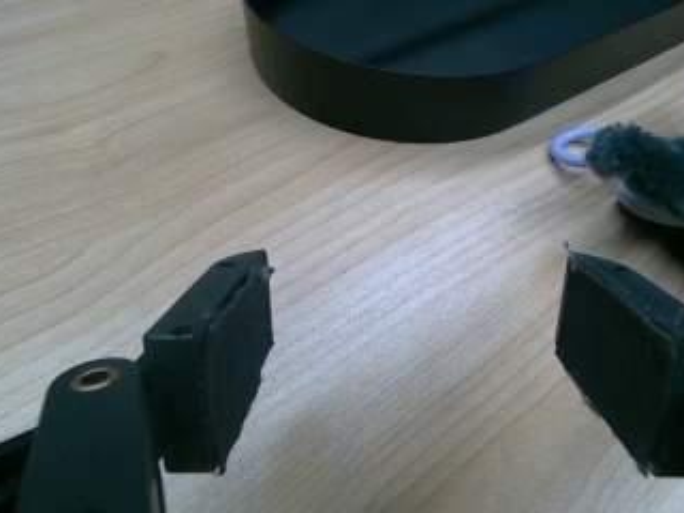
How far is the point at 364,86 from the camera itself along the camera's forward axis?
0.169 meters

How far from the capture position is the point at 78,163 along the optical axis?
17.7 centimetres

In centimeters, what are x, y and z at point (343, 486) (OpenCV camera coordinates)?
(0.0, 5.6, 11.4)

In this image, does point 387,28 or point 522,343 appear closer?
point 522,343

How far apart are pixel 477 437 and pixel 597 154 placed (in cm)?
8.9

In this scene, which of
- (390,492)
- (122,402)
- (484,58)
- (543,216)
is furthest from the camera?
(484,58)

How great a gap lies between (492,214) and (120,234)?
128mm

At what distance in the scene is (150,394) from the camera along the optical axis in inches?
2.73

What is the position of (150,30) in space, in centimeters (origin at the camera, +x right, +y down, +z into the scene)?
(-9.2, -11.0, 23.1)

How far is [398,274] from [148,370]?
0.093 meters

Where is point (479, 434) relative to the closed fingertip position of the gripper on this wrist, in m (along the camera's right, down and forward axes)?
(0.020, 0.040, 0.008)

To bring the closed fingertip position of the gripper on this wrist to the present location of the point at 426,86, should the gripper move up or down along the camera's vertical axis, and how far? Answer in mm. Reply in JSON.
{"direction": "up", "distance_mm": 69}

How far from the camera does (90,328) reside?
0.138m

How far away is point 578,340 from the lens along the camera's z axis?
8.7 centimetres

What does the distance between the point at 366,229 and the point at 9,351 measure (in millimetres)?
110

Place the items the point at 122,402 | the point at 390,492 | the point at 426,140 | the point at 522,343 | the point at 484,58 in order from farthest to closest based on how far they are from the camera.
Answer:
the point at 484,58 → the point at 426,140 → the point at 522,343 → the point at 390,492 → the point at 122,402

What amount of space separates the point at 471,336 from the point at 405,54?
5.59 inches

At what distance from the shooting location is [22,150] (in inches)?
7.11

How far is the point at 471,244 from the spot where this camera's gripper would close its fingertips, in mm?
53

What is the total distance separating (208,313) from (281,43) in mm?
136

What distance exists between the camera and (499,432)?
12.1 centimetres

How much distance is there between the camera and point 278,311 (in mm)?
142

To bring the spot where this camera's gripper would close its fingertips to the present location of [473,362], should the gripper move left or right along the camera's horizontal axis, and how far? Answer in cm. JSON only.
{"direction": "right", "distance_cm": 2.1}

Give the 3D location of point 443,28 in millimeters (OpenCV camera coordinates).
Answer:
(51, -114, 228)

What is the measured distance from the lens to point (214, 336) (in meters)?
0.072

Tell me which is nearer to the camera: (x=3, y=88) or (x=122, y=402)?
(x=122, y=402)

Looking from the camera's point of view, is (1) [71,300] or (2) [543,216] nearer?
(1) [71,300]
